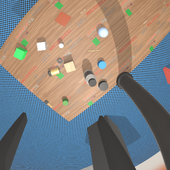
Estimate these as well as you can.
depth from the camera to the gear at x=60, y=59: 460 millimetres
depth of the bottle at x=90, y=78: 431 millimetres
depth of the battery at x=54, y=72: 460 millimetres
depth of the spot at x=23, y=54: 398 millimetres
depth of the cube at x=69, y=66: 444 millimetres
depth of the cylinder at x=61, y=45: 408 millimetres
